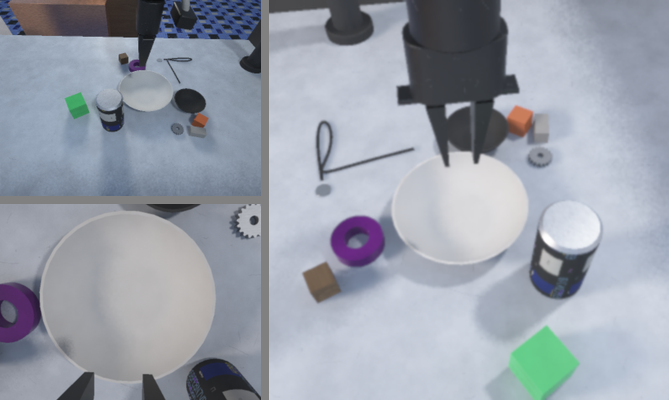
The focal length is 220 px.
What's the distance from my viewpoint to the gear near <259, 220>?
The distance from the camera to the gear near <259, 220> is 22.8 cm.
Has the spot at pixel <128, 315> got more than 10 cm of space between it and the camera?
yes
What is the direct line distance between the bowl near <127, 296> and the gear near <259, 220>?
Measured point to point, the bowl near <127, 296> and the gear near <259, 220> are 16.1 cm apart.
